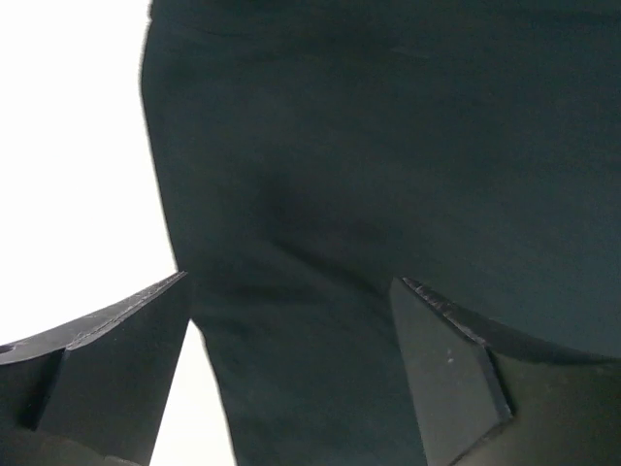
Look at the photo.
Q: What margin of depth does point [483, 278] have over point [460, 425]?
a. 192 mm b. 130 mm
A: b. 130 mm
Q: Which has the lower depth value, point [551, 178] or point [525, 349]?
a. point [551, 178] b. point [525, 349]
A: b. point [525, 349]
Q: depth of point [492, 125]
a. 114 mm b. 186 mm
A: b. 186 mm
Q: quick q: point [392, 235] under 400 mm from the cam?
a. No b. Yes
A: b. Yes
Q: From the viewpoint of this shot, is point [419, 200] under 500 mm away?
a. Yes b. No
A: a. Yes
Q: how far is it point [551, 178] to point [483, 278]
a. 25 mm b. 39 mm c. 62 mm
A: c. 62 mm
